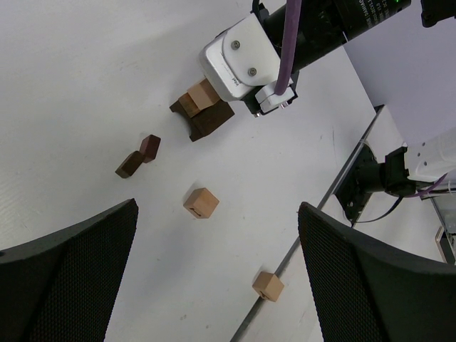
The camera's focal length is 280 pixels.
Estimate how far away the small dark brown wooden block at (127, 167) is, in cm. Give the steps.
Physical size ≈ 3.6 cm
Opposite edges: (121, 176), (140, 153)
Apparent size = √((140 - 121)² + (176 - 153)²) = 30 px
Distance = focal length · physical size / apparent size = 280 · 3.6 / 30 = 33.6 cm
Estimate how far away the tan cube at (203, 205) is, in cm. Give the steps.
Physical size ≈ 3.9 cm
Opposite edges: (191, 193), (211, 213)
Apparent size = √((211 - 191)² + (213 - 193)²) = 28 px
Distance = focal length · physical size / apparent size = 280 · 3.9 / 28 = 39.0 cm
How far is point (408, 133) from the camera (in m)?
0.803
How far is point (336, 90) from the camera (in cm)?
66.0
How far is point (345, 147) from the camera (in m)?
0.647
